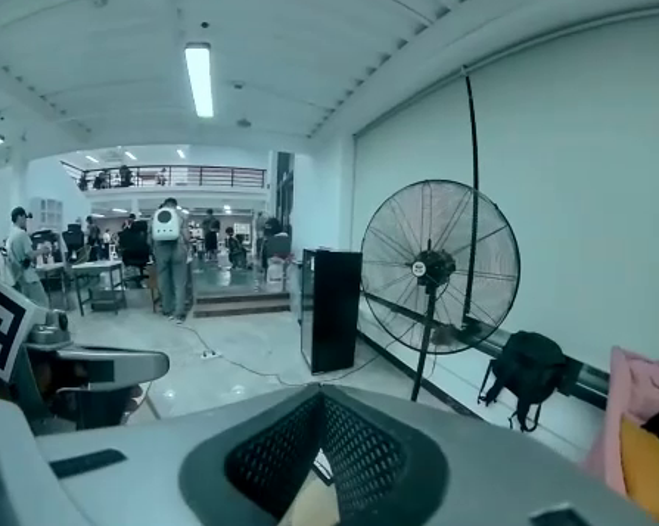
can see the floor fan = Yep
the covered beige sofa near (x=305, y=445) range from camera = Can't see any covered beige sofa
